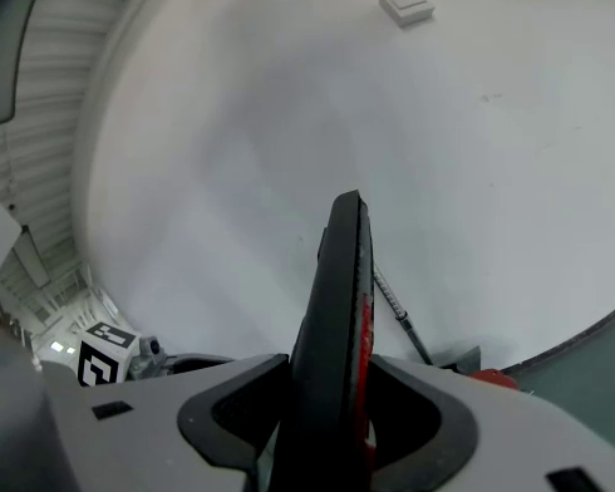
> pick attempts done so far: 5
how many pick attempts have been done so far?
5 pick attempts have been done so far.
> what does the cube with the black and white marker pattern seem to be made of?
probably plastic
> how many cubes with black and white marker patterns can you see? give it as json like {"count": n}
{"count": 1}
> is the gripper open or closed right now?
looks closed
> i need the depth for pixel <244, 157>
about 0.520 meters
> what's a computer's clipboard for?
it temporarily holds whatever you copy or cut so you can paste it somewhere else.
> How far away from the viewer does the spot at <334, 324> sit?
about 0.087 meters
